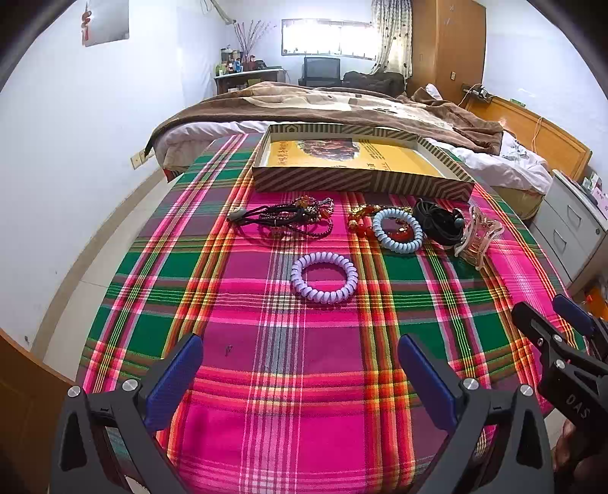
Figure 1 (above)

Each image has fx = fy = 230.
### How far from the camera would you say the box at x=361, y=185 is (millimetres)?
Roughly 278mm from the viewpoint.

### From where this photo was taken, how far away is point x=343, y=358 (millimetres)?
About 145mm.

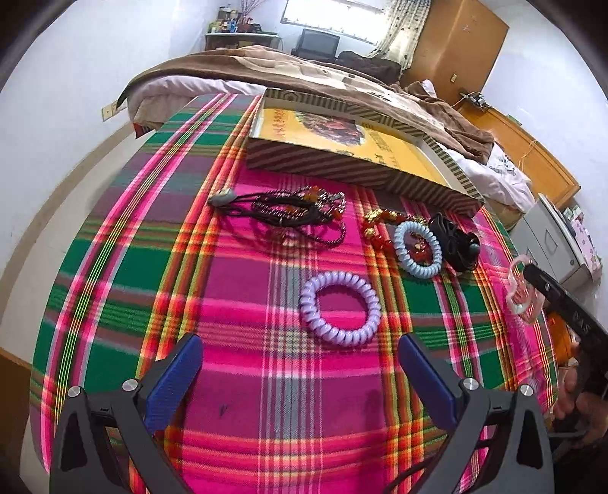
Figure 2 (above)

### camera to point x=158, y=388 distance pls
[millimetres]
Roughly 63mm from the viewpoint.

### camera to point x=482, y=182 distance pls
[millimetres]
I'd estimate 704mm.

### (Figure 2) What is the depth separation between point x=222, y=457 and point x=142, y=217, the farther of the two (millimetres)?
Close to 70mm.

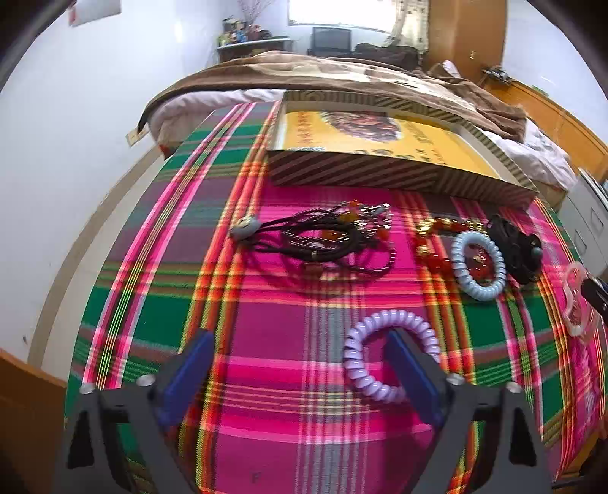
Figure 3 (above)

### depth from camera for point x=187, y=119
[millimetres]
571mm, roughly.

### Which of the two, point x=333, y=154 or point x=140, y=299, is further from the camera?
Point x=333, y=154.

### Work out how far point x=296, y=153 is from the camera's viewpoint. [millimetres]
About 165mm.

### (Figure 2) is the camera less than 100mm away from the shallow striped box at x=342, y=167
nope

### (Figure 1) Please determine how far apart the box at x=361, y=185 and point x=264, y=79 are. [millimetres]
Straight line: 2690mm.

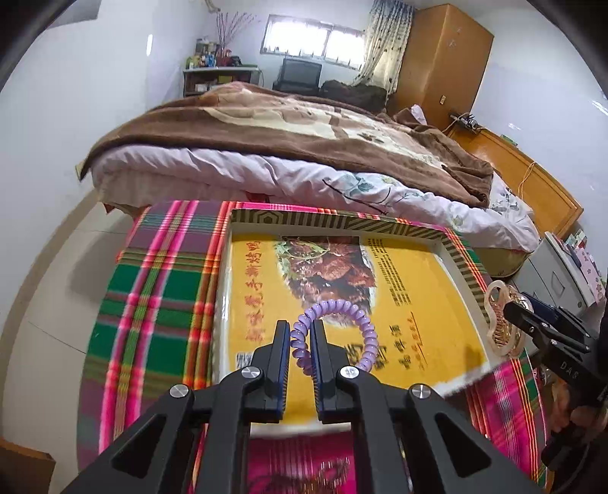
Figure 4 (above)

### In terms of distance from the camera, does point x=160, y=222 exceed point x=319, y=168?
nope

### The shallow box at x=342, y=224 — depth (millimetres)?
Maybe 299mm.

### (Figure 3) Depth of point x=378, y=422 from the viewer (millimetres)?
91mm.

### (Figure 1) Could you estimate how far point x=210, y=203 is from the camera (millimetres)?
Looks like 271mm.

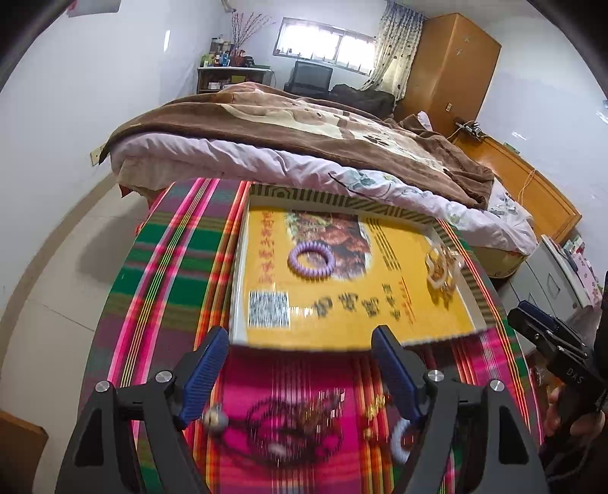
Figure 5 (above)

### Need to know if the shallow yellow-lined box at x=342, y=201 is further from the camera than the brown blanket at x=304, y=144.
nope

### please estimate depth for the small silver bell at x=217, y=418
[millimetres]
Approximately 133mm.

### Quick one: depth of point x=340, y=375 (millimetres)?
Its depth is about 190mm.

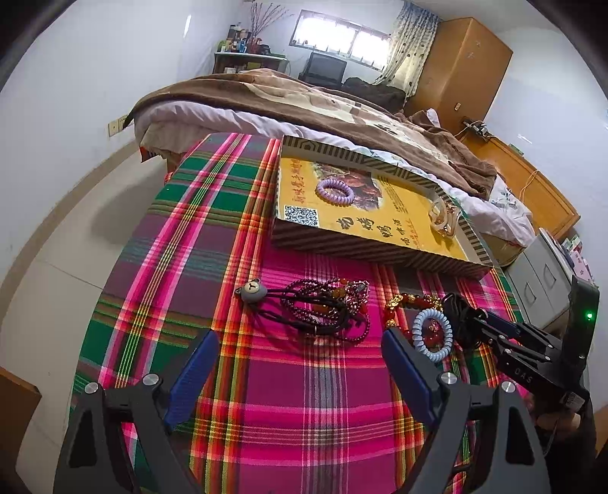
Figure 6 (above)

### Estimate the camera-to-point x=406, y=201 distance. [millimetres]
Close to 368mm.

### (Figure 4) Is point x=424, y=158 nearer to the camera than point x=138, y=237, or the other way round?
Point x=138, y=237 is closer to the camera.

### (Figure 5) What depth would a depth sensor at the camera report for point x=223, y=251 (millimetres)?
It's about 258mm away.

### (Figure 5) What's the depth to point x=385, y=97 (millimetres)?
Close to 1896mm.

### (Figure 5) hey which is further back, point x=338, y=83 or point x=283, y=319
I think point x=338, y=83.

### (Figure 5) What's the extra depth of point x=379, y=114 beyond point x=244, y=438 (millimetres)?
Close to 1824mm.

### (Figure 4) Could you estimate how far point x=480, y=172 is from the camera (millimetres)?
Close to 926mm.

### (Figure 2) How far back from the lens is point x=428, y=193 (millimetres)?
The depth is 244mm.

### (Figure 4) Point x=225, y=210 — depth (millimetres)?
It's 309mm away.

